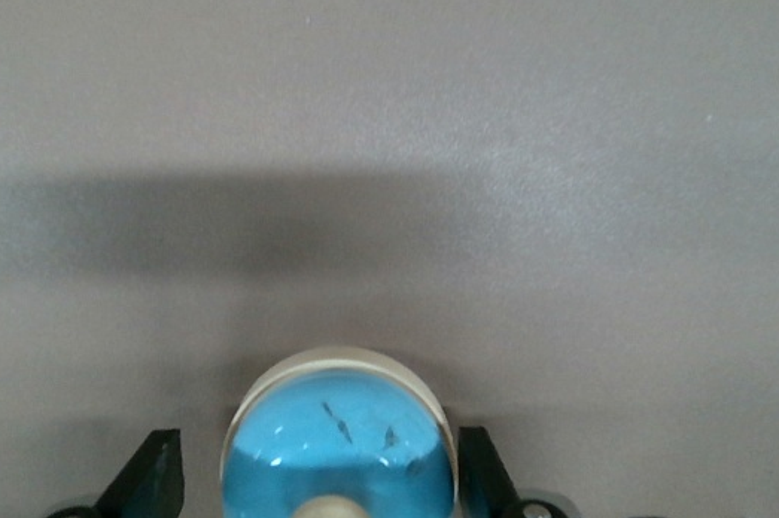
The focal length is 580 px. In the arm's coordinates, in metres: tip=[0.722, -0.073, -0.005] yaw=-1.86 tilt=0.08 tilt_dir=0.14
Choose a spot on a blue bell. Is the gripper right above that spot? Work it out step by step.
Blue bell: at (338, 483)
Spot straight below the gripper: (318, 447)
Error right in the picture ≈ 0.008 m
Error up in the picture ≈ 0.005 m, after correcting for the viewing angle (in raw pixels, the point is below the landing spot)
Picture right, in the arm's axes = (cos(yaw), sin(yaw)) = (cos(-1.86), sin(-1.86)) = (-0.285, -0.958)
Picture up, in the arm's axes = (-sin(yaw), cos(yaw)) = (0.958, -0.285)
Move = error right · picture right + error up · picture up = 0.008 · (-0.285, -0.958) + 0.005 · (0.958, -0.285) = (0.003, -0.009) m
New position = tip + move = (0.722, -0.073) + (0.003, -0.009) = (0.725, -0.082) m
Distance to move = √(0.003² + (-0.009)²) = 0.009 m
Lined up (within 0.02 m)? 0.009 < 0.02, so yes
